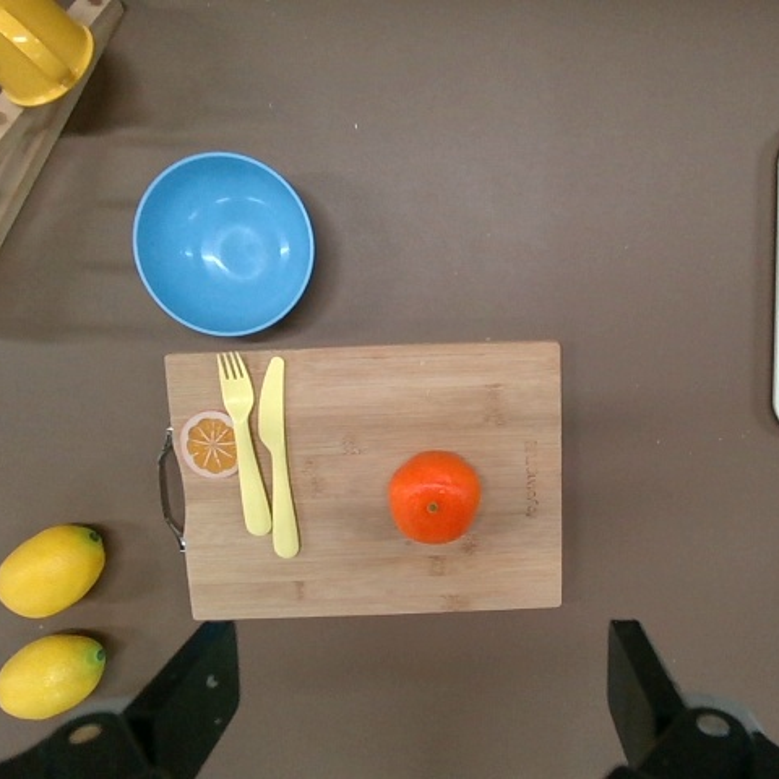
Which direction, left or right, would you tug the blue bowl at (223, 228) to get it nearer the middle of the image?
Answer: Right.
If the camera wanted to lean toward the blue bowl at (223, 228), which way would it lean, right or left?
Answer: Left.
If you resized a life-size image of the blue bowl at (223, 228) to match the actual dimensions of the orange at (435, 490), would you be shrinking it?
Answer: Yes.
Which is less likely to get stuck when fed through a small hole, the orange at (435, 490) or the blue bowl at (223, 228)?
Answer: The orange.
